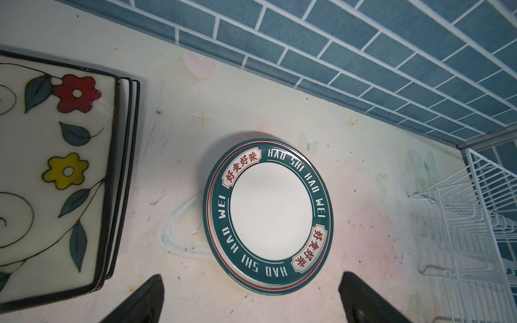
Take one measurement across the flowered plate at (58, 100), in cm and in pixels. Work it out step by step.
True size: about 21.6 cm
Edge pixels: (60, 63), (60, 299)
Size in pixels = 299 - 63 = 236 px
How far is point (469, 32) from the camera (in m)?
0.292
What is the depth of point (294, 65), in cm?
35.5
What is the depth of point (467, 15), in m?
0.272
